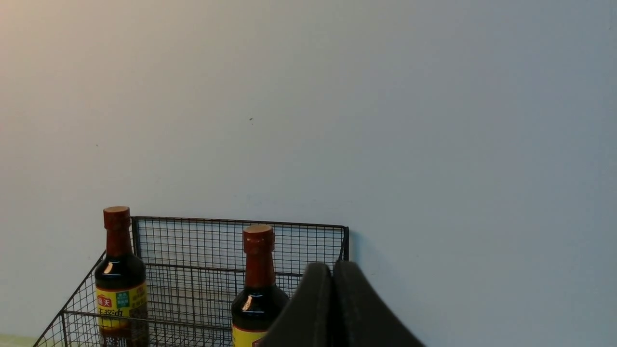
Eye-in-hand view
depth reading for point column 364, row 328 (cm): 8.1
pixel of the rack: column 207, row 270
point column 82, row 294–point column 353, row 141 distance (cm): 55.9
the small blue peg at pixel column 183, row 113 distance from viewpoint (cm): no small blue peg in this image
